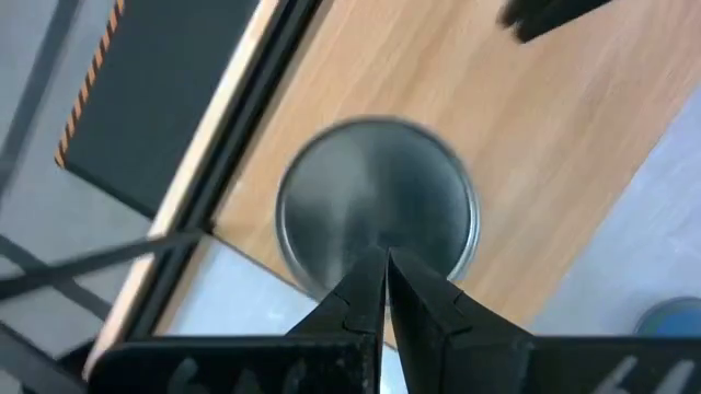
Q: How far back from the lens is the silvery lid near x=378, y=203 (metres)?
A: About 0.107 metres
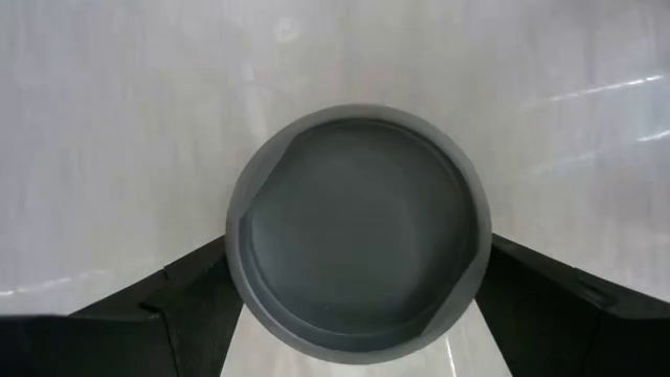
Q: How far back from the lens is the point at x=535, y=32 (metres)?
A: About 0.133 metres
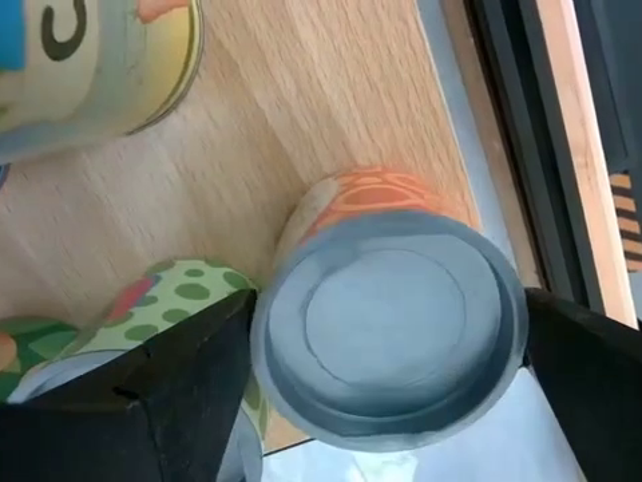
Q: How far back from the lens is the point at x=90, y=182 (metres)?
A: About 0.158 metres
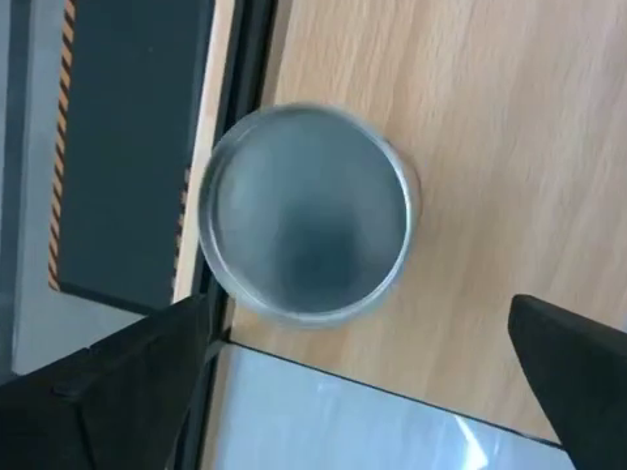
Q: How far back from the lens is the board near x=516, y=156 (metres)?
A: About 0.197 metres
